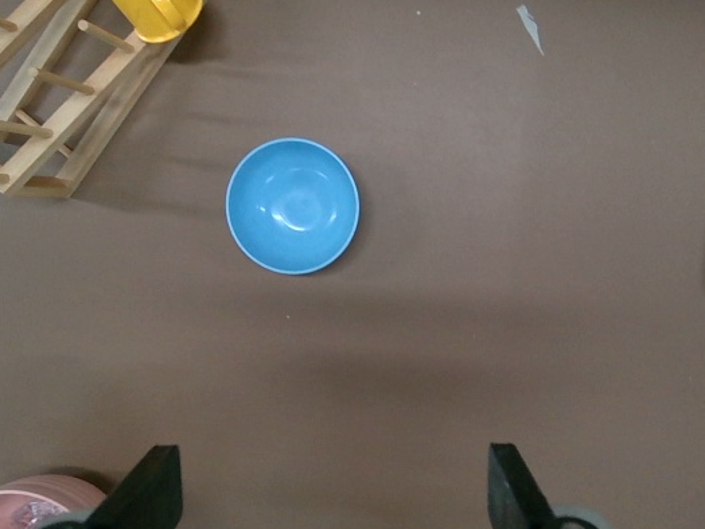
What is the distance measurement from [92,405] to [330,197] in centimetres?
38.5

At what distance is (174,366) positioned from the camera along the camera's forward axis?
0.615 metres

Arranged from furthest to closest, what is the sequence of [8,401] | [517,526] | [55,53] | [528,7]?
[8,401], [55,53], [528,7], [517,526]

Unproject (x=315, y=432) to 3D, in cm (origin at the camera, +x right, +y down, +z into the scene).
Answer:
(-4.2, 19.4, 60.4)

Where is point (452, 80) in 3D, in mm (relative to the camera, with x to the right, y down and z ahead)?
(105, -194, 541)

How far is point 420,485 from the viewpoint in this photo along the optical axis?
0.597 m

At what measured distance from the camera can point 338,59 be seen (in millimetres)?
552

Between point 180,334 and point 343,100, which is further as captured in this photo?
point 180,334

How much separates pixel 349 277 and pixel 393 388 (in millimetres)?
134

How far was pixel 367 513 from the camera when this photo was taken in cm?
60.9

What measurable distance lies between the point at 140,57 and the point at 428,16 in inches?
11.74

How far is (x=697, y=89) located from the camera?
1.684 ft

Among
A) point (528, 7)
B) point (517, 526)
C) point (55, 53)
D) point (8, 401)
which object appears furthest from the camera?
point (8, 401)

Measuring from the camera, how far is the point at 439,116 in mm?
547

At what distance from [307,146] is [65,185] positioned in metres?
0.285

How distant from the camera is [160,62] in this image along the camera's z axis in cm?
56.7

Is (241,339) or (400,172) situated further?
(241,339)

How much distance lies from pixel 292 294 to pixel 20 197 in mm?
340

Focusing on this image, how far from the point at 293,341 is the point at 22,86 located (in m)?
0.405

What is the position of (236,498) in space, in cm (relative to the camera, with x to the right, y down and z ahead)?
(-13.8, 27.9, 62.6)

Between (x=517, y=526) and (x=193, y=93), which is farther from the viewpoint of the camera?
(x=193, y=93)

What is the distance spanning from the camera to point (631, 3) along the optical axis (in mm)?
511

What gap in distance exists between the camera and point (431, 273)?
0.567 m
